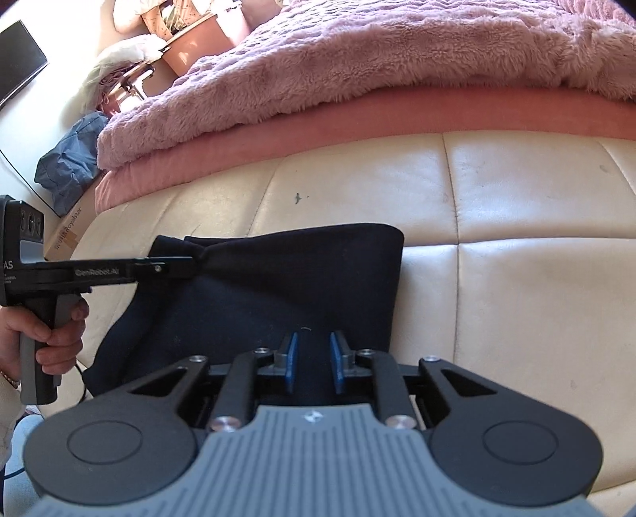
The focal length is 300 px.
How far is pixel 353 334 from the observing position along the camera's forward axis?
167mm

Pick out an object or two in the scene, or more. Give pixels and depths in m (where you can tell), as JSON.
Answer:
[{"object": "blue bag", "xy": [68, 163]}, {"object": "dark navy pants", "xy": [278, 286], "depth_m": 0.203}, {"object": "cream leather bench", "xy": [517, 199], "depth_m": 0.194}]

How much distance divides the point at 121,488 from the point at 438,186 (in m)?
0.27

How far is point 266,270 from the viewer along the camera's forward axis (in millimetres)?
211

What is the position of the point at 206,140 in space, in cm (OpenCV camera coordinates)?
(-18.7, -22.0, 45.4)

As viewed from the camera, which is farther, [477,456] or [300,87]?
[300,87]

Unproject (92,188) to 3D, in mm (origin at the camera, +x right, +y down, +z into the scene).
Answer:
(-1026, -372, 1058)

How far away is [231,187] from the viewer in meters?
0.37

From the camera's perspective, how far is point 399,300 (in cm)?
19.1

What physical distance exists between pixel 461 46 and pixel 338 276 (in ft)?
1.03

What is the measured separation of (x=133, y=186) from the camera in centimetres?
53.9

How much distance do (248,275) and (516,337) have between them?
188 mm

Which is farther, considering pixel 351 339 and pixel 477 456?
pixel 351 339

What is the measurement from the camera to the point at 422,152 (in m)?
0.27

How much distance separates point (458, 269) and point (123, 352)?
274mm

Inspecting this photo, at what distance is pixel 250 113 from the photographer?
394 mm

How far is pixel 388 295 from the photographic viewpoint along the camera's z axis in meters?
0.17

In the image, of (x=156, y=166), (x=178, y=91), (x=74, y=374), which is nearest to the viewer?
(x=74, y=374)
